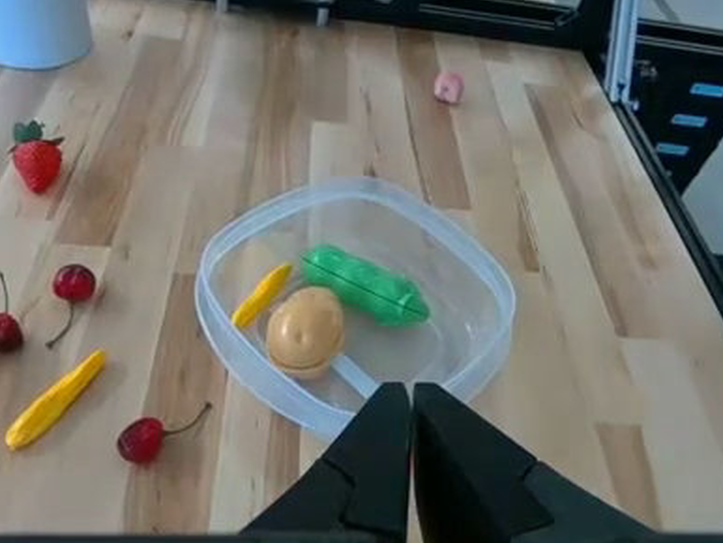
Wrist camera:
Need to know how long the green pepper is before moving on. Around 3.5in
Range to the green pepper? Around 15.3in
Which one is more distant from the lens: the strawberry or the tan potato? The strawberry
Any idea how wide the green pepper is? Around 1.2in
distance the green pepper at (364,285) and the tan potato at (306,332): Around 2.3in
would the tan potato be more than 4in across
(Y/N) N
